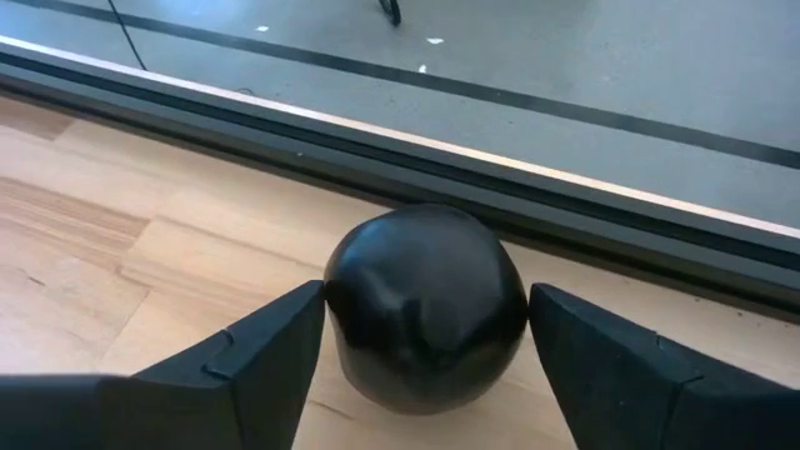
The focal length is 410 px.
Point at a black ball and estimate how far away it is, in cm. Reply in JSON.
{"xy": [423, 293], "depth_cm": 9.5}
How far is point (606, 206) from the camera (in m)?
0.15
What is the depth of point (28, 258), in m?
0.17
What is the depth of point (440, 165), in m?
0.16
